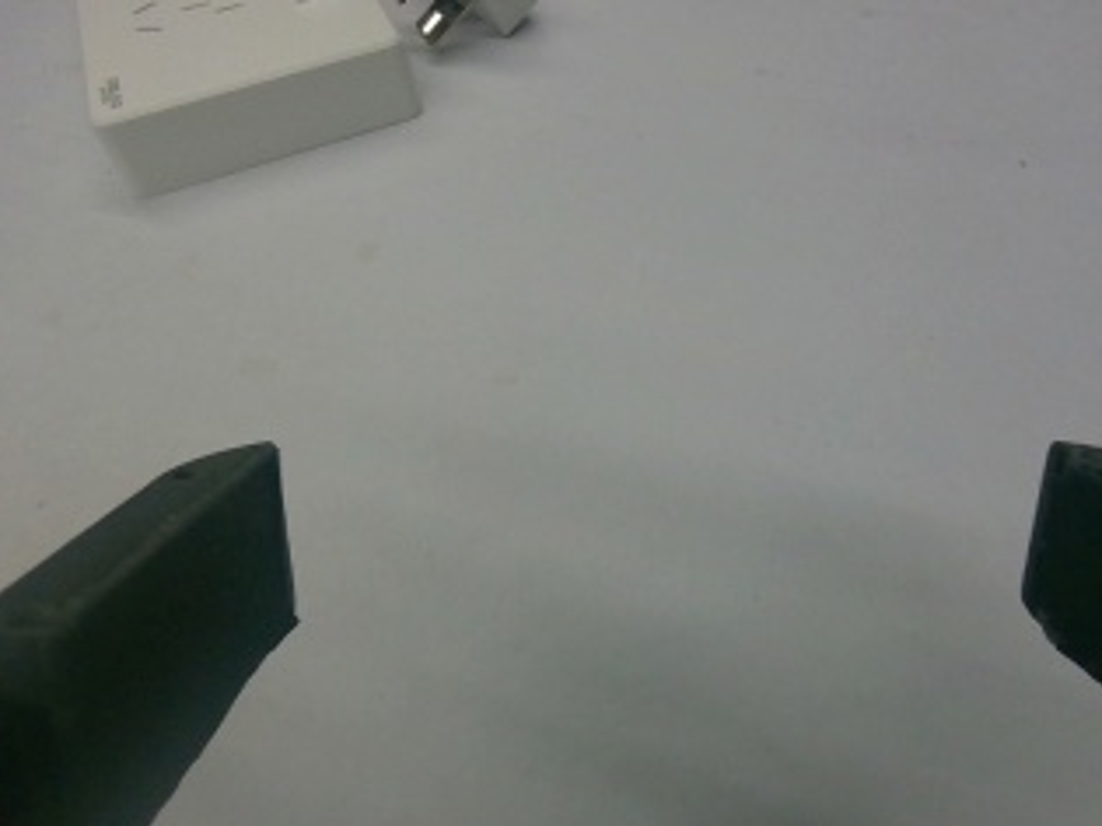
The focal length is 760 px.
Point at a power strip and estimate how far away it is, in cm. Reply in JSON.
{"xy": [236, 82], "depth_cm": 20.8}
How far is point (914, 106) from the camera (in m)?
0.226
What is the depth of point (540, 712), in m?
0.131
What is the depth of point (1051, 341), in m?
0.172
